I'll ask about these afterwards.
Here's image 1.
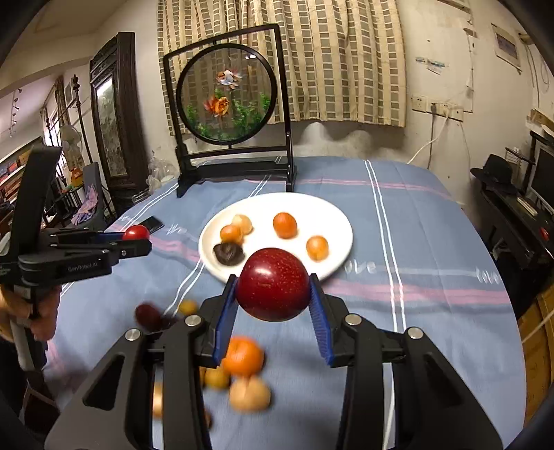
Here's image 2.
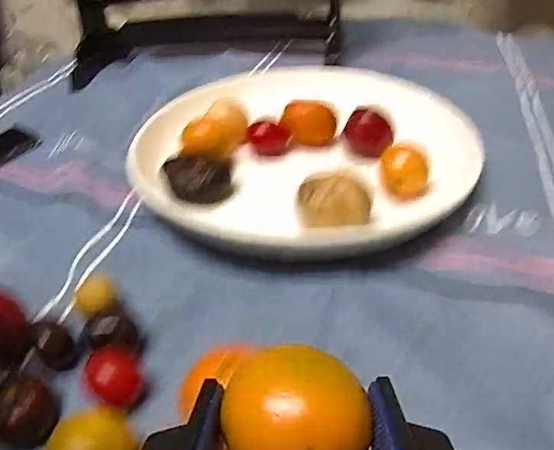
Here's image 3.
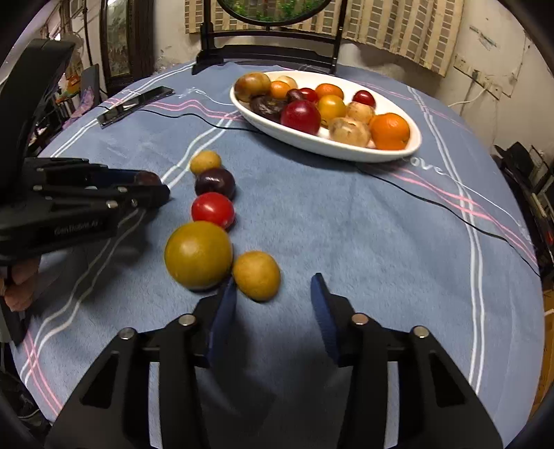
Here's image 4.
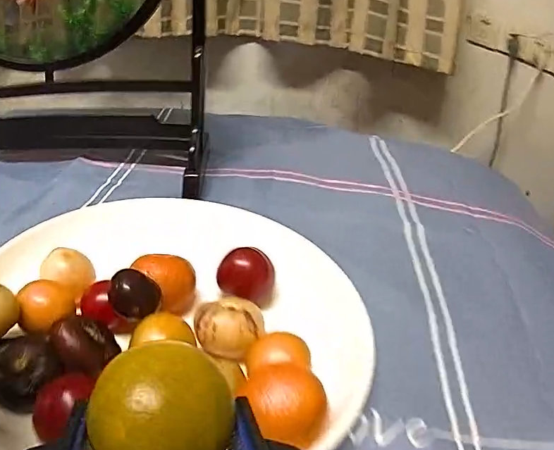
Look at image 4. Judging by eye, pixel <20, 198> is 38.4 cm from the camera.
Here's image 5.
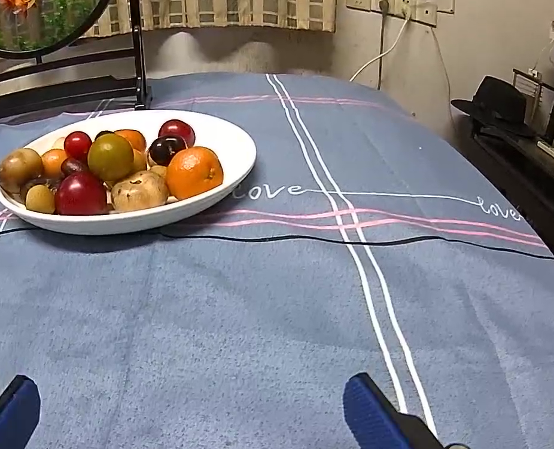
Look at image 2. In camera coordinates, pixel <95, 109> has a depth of 48.8 cm.
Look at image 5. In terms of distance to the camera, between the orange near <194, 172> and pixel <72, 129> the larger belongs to pixel <72, 129>.
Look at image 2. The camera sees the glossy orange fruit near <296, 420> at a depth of 9.5 cm.
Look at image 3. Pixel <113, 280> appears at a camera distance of 11.8 cm.
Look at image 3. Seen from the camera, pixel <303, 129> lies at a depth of 18.8 cm.
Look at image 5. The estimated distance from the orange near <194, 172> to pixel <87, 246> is 10.0 cm.
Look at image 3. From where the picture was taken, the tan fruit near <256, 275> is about 10.8 cm away.
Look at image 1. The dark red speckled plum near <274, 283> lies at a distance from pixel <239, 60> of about 55.7 cm.
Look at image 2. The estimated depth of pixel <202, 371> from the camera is 17.9 cm.
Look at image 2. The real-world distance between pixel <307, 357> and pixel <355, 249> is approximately 15.2 cm.
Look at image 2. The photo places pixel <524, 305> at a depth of 22.7 cm.
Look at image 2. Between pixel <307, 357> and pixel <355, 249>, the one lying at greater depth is pixel <355, 249>.
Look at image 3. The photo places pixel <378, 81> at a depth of 41.3 cm.
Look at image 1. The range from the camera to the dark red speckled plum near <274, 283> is 9.9 cm.
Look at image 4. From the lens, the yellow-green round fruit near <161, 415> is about 8.9 cm away.
